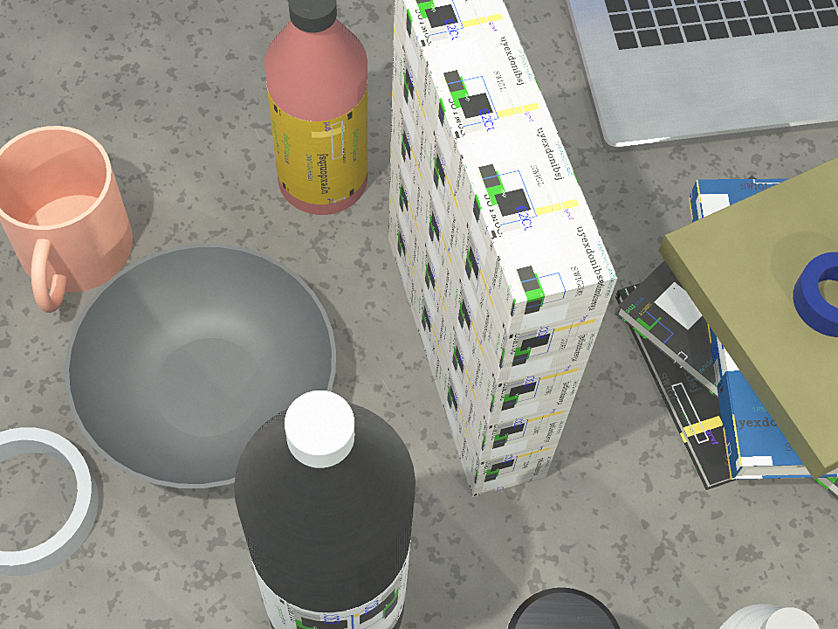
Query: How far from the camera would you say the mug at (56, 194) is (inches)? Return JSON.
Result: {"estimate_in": 37.4}
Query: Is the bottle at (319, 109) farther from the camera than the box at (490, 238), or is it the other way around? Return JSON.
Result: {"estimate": "bottle"}
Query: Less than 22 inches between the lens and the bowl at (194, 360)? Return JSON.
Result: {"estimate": false}
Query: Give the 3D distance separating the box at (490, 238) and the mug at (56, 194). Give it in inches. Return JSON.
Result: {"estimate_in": 17.5}
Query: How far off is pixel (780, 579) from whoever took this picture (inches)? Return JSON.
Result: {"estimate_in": 33.4}
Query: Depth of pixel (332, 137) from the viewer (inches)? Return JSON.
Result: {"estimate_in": 34.5}
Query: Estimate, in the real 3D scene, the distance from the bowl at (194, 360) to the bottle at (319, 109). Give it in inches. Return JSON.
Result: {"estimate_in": 7.8}
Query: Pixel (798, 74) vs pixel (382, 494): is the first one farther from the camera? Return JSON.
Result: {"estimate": true}
